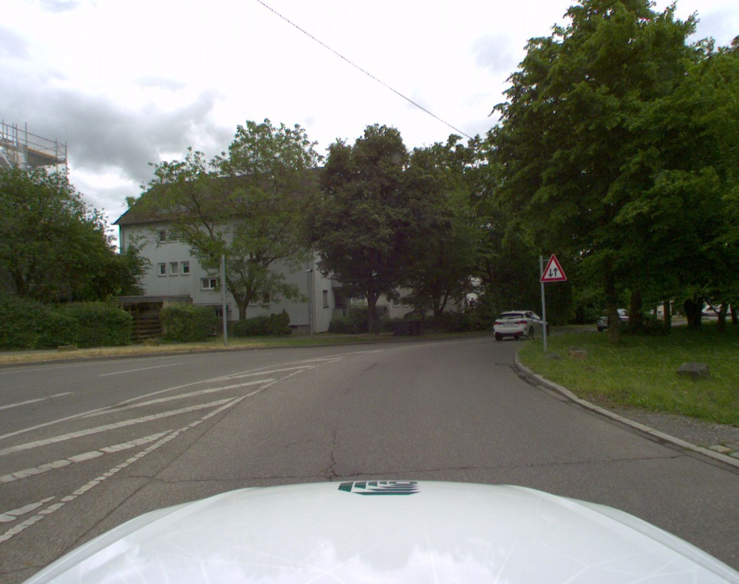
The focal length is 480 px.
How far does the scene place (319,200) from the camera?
24070 millimetres

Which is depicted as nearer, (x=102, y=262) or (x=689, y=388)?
(x=689, y=388)

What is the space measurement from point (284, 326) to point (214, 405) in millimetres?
26126

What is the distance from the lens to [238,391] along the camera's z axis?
8.43 m

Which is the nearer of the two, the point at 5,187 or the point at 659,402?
the point at 659,402

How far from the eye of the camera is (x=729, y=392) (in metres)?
6.73

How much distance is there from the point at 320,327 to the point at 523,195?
995 inches

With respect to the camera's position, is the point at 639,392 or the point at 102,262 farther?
the point at 102,262

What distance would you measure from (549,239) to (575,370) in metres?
9.25

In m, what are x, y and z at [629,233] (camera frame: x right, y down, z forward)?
(6.85, -1.51, 12.75)

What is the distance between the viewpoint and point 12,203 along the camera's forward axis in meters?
22.6

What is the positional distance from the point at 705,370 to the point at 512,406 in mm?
3690

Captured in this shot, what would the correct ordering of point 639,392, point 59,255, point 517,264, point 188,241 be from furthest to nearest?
point 517,264 > point 188,241 > point 59,255 > point 639,392

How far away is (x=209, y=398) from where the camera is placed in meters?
7.72

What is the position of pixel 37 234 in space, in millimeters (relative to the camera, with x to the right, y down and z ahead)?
(-16212, -2772, 23751)

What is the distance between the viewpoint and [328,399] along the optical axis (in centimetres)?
768

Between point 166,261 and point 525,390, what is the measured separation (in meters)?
38.4

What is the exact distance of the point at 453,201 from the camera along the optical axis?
2865 centimetres

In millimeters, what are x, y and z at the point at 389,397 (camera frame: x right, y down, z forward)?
(333, 1720, 7988)

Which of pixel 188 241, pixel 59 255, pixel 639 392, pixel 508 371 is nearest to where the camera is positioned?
pixel 639 392

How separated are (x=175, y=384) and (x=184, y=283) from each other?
33.7m

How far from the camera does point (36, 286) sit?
75.4 ft

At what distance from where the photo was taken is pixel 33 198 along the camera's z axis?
69.1 ft
